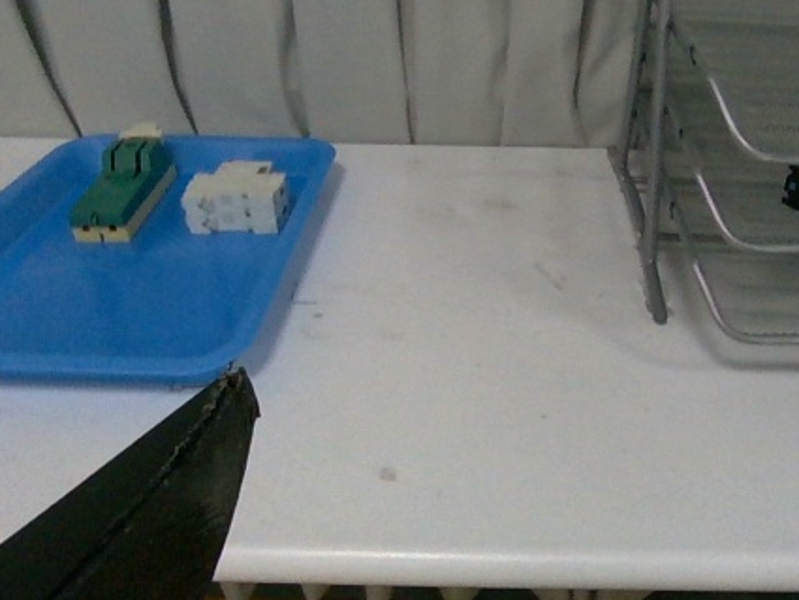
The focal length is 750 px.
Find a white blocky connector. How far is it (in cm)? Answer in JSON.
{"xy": [237, 196], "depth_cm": 61.4}
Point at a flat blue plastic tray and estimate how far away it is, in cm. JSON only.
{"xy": [12, 307], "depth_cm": 54.2}
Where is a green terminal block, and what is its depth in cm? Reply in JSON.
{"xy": [121, 185], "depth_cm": 63.6}
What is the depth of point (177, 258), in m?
0.596
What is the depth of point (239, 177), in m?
0.638
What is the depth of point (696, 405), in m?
0.468
